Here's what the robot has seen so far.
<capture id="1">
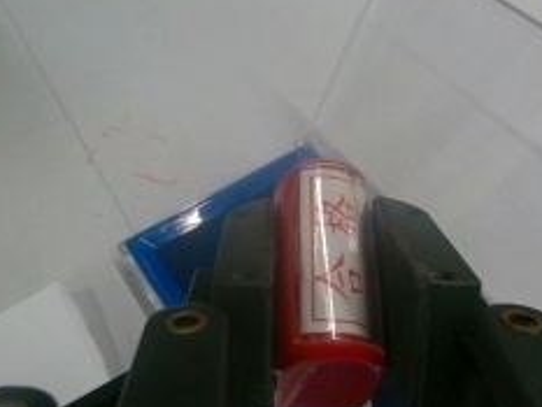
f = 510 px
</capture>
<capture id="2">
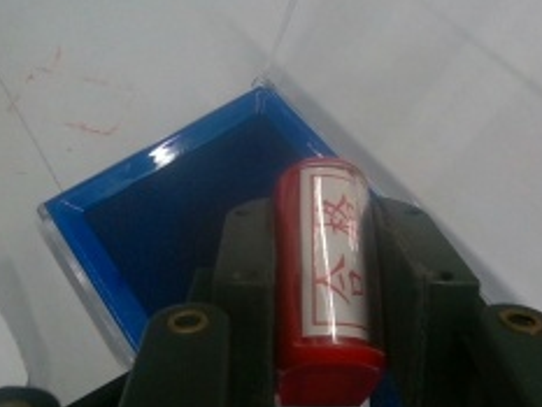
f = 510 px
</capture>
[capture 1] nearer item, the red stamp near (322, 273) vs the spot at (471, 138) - The red stamp near (322, 273)
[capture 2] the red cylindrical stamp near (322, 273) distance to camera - 88 mm
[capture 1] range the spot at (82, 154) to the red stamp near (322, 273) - 170 mm
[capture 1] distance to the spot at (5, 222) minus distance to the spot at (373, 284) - 115 mm
